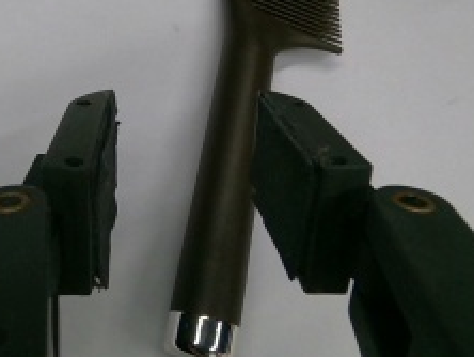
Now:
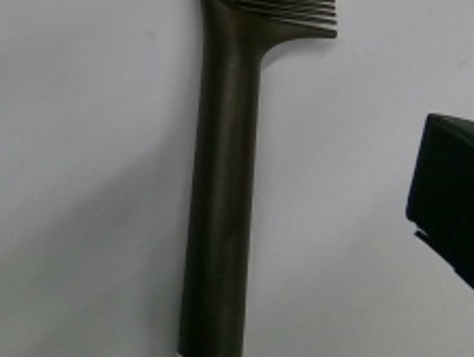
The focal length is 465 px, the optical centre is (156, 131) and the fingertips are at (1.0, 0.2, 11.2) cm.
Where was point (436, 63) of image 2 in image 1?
[428, 96]
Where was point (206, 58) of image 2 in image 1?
[226, 50]
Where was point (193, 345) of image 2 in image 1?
[188, 299]
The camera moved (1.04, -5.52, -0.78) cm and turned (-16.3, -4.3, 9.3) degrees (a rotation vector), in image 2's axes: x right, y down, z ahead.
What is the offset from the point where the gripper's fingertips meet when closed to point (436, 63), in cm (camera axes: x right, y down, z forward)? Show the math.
In image 1: (428, 96)
Lens distortion: small
With the camera's turn undone = (428, 96) rotated by (16.3, 4.3, -9.3) degrees = (480, -103)
Parallax in y = -103 - 63 = -166 px
Pixels from centre = -103 - 131 = -234 px
Depth = (focal length * move down - pixels from centre * move ahead) / parallax = (465 * (-5.52) - (-234) * (-0.78)) / (-166) = (-2566.8 - 182.52) / (-166) = -2749.32 / (-166) = 16.6 cm
Right of the camera = (x - centre x) * depth / focal length = (436 - 156) * 16.6 / 465 = 10.0 cm
Down from the camera = (y - centre y) * depth / focal length = (63 - 131) * 16.6 / 465 = -2.4 cm
From the fingertips = (right, down, depth) - fingertips = (10.0, -2.4, 16.6) - (1.0, 0.2, 11.2) = (9.0, -2.6, 5.4) cm
Would the fingertips close on that exact spot? no
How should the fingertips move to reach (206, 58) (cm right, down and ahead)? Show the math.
In image 1: (226, 50)
Lens distortion: small
With the camera's turn undone = (226, 50) rotated by (16.3, 4.3, -9.3) degrees = (244, -114)
Parallax in y = -114 - 58 = -172 px
Pixels from centre = -114 - 131 = -245 px
Depth = (focal length * move down - pixels from centre * move ahead) / parallax = (465 * (-5.52) - (-245) * (-0.78)) / (-172) = (-2566.8 - 191.1) / (-172) = -2757.9 / (-172) = 16.0 cm
Right of the camera = (x - centre x) * depth / focal length = (206 - 156) * 16.0 / 465 = 1.7 cm
Down from the camera = (y - centre y) * depth / focal length = (58 - 131) * 16.0 / 465 = -2.5 cm
From the fingertips = (right, down, depth) - fingertips = (1.7, -2.5, 16.0) - (1.0, 0.2, 11.2) = (0.7, -2.7, 4.8) cm
Would the fingertips close on that exact spot? no
